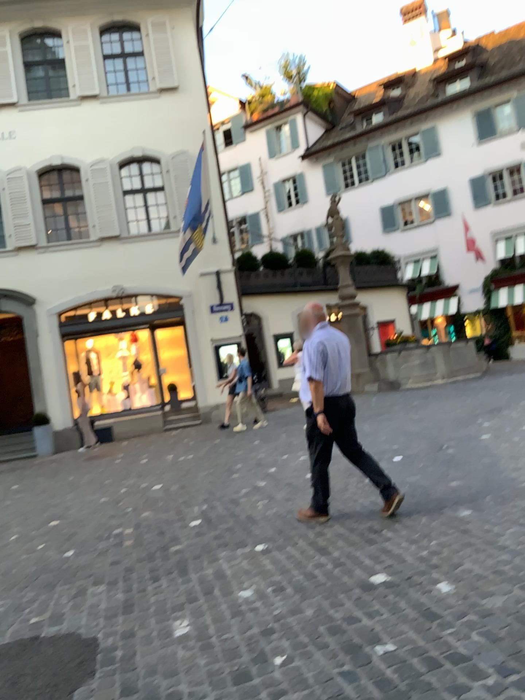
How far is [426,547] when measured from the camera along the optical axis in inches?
138

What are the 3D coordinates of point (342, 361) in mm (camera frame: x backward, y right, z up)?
(-4348, 599, -138)

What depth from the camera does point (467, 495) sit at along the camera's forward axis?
4254mm

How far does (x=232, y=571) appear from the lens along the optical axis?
3602 millimetres

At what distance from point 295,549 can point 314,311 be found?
171 cm

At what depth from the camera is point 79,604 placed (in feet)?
11.5

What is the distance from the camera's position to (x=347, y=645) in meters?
2.59

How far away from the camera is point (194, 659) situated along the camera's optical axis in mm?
2689

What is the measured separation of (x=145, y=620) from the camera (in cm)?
315

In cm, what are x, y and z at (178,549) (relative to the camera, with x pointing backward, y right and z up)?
(-416, -59, -147)

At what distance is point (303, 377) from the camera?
14.3 ft

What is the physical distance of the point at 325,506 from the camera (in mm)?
4441

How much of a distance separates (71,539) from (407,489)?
2.77 metres

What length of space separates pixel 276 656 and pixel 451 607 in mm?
863

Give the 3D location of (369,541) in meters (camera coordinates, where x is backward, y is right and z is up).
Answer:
(-3.73, 0.69, -1.27)
